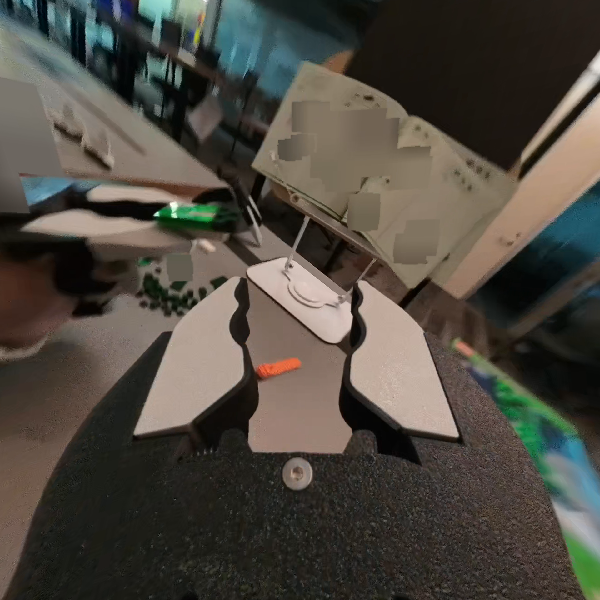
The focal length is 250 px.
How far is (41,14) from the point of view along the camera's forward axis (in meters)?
3.174

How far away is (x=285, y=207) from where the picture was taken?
10.085 ft

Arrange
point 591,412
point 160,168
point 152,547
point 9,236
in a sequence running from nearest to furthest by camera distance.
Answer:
point 152,547 < point 9,236 < point 160,168 < point 591,412

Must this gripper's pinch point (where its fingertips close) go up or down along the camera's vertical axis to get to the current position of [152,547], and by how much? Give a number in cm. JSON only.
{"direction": "down", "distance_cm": 4.9}

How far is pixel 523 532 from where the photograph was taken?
4.5cm

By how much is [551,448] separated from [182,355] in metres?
0.513

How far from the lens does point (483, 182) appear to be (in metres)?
0.366

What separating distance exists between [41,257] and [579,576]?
0.516 metres

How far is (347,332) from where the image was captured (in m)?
0.488

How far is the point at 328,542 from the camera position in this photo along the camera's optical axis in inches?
1.63

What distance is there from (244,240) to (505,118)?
0.491 metres

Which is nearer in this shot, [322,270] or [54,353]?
[54,353]

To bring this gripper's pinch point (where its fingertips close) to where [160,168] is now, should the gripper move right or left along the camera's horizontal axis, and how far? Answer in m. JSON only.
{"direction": "left", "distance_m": 0.336}

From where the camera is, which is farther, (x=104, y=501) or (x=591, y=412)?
(x=591, y=412)

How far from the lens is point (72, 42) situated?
3329mm

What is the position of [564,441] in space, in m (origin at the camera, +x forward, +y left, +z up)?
(0.385, -0.404, -0.216)

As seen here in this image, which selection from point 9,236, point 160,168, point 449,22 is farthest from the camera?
point 160,168

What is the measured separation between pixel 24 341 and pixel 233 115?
4.783m

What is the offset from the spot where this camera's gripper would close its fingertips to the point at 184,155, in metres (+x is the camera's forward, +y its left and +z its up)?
(0.614, 0.348, 0.426)

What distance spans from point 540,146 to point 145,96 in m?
5.010

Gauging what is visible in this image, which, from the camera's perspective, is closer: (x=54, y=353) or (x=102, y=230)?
(x=102, y=230)

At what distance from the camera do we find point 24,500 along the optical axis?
17.1cm

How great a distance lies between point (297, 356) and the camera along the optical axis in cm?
38.5

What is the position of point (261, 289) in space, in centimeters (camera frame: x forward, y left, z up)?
(47.6, 7.3, 2.0)

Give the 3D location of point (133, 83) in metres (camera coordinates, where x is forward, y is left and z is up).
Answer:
(3.168, 2.098, 2.720)

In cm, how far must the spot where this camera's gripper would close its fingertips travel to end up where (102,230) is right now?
12.4

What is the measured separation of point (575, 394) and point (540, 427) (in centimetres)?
308.2
